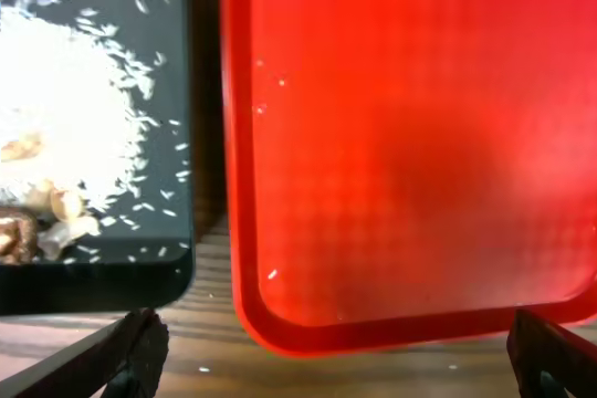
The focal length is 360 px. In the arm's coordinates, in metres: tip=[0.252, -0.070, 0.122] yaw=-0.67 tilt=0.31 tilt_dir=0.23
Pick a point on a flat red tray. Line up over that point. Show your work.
Flat red tray: pixel (427, 166)
Going straight down, the gripper lands at: (295, 208)
Offset right in the image ≈ 0.087 m
Offset up in the image ≈ 0.026 m
Image right, in the arm's axes = (cos(yaw), sin(yaw)) = (cos(-0.67), sin(-0.67)) = (0.784, -0.621)
Image up, in the arm's axes = (-sin(yaw), cos(yaw)) = (0.621, 0.784)
Move = offset right × image right + offset up × image up = 0.087 × (0.784, -0.621) + 0.026 × (0.621, 0.784) = (0.084, -0.034) m
New position = tip + move = (0.252, -0.070) + (0.084, -0.034) = (0.336, -0.104) m
Distance to move = √(0.084² + (-0.034)²) = 0.091 m
Lined up before the move (within 0.02 m)? 0.091 ≥ 0.02, so no
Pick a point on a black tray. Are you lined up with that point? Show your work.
Black tray: pixel (83, 275)
Going straight down, the gripper lands at: (295, 208)
Offset right in the image ≈ -0.123 m
Offset up in the image ≈ -0.033 m
Image right, in the arm's axes = (cos(yaw), sin(yaw)) = (cos(-0.67), sin(-0.67)) = (0.784, -0.621)
Image up, in the arm's axes = (-sin(yaw), cos(yaw)) = (0.621, 0.784)
Move = offset right × image right + offset up × image up = -0.123 × (0.784, -0.621) + (-0.033) × (0.621, 0.784) = (-0.117, 0.051) m
New position = tip + move = (0.252, -0.070) + (-0.117, 0.051) = (0.135, -0.019) m
Distance to move = √((-0.117)² + 0.051²) = 0.128 m
Lined up (within 0.02 m)? 0.128 ≥ 0.02, so no
